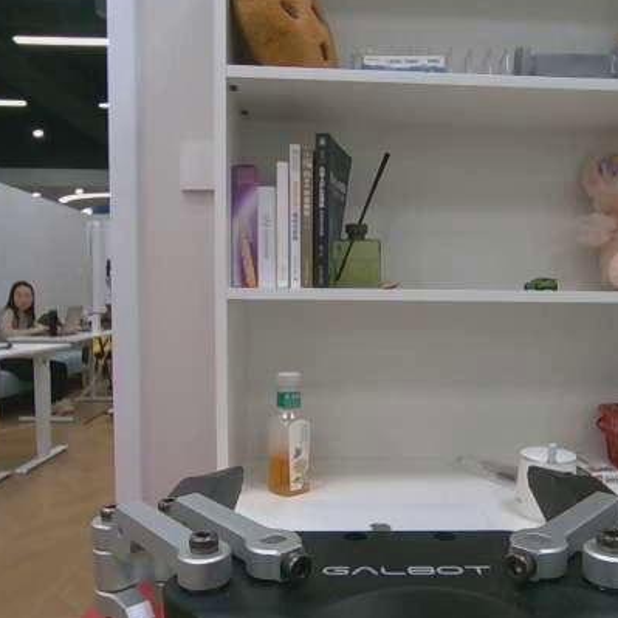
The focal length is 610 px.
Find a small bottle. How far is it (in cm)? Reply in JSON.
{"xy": [288, 437], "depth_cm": 99.8}
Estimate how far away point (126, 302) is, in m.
1.187
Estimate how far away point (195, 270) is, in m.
1.204
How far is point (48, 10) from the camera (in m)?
5.400
